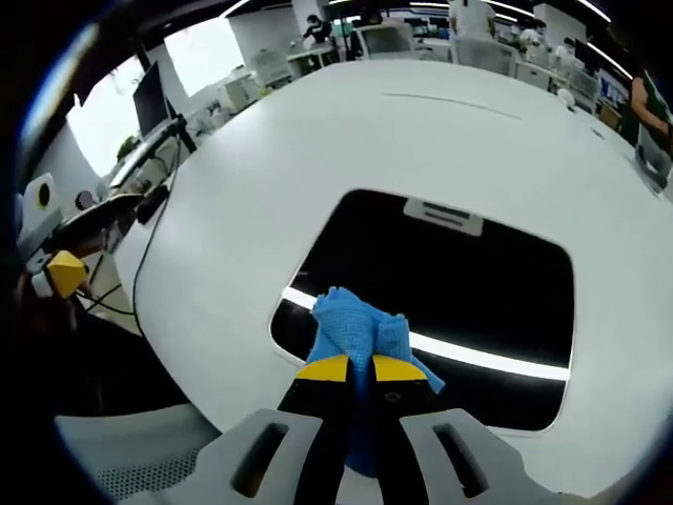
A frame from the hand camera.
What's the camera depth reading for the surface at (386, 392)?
About 2.8 inches

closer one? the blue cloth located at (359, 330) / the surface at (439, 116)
The blue cloth located at (359, 330)

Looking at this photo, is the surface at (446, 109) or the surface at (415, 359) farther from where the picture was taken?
The surface at (446, 109)

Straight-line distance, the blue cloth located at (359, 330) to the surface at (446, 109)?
About 15.5 inches

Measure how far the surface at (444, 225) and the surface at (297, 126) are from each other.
About 12.7 inches

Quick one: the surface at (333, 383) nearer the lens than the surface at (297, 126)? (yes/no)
Yes

